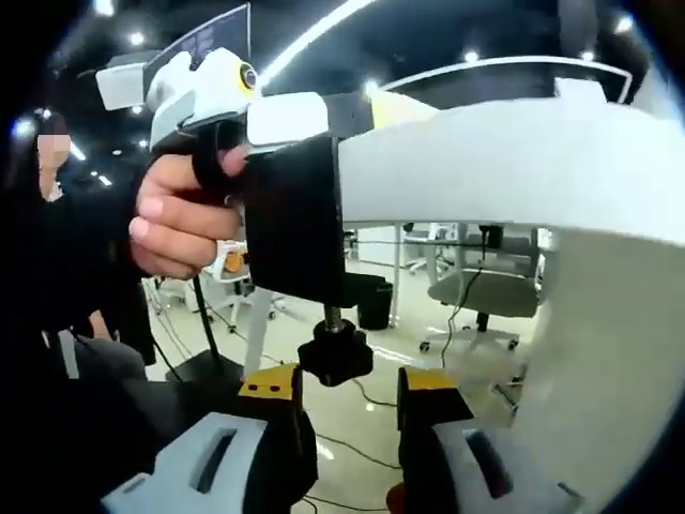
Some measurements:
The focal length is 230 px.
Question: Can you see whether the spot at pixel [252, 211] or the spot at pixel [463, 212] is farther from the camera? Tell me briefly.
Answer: That would be the spot at pixel [252, 211].

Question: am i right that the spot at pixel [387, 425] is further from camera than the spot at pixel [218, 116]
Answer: Yes.

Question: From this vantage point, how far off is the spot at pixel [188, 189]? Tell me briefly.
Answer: About 3.9 in from the camera.

